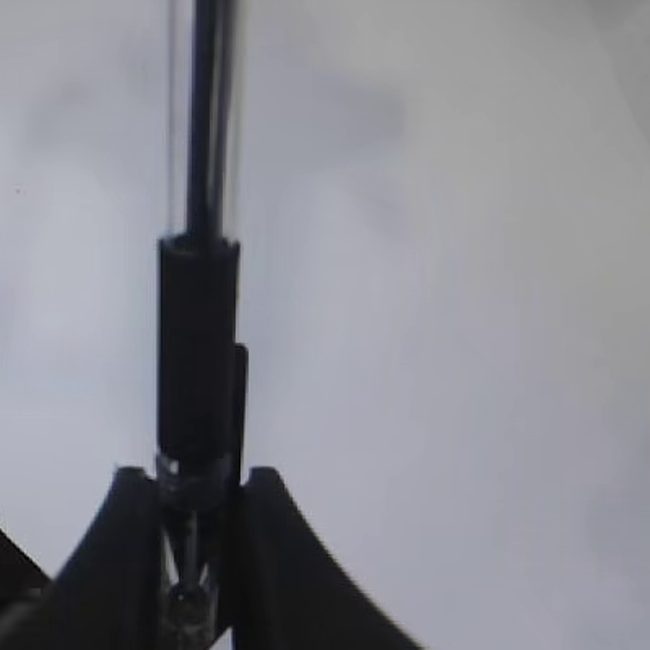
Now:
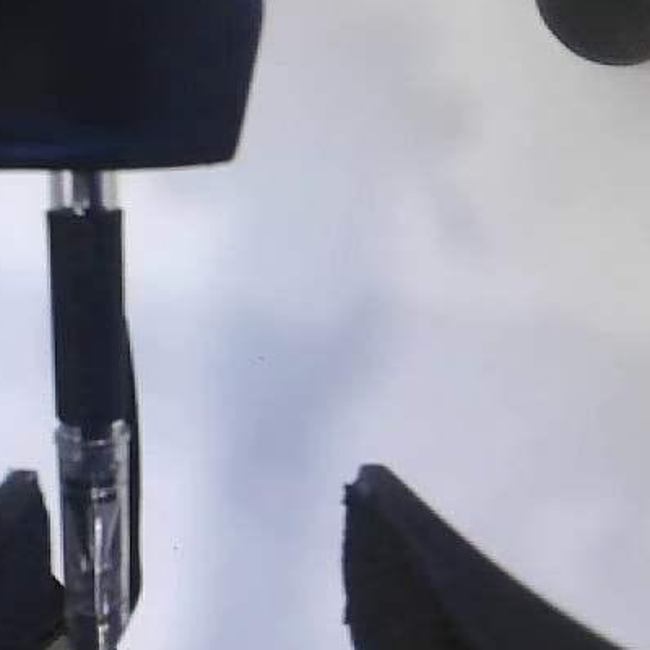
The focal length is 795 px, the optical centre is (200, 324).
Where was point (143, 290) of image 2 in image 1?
[68, 215]
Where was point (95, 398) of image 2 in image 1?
moved
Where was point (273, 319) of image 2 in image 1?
hidden
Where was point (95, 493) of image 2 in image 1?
moved
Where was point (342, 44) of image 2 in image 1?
out of view
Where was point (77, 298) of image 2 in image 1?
moved
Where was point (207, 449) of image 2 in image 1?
[143, 371]
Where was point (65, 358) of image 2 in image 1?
moved
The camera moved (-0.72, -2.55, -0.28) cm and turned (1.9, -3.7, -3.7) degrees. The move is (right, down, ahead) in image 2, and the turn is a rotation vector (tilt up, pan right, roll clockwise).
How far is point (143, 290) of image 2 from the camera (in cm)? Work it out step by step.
Same point in image 1: (68, 215)
Lens distortion: small
Without the rotation = (68, 215) rotated by (-1.9, 3.7, 3.7) degrees = (127, 236)
Disparity in y = 236 - 290 = -54 px
Pixels from centre = 236 - 324 = -88 px
Depth = (focal length * move down - pixels from centre * move ahead) / disparity = (795 * (-2.55) - (-88) * (-0.28)) / (-54) = (-2027.25 - 24.64) / (-54) = -2051.89 / (-54) = 38.0 cm
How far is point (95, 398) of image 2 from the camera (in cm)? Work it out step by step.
Same point in image 1: it moved, so can't triangulate
Depth by eye ~ 11.0 cm
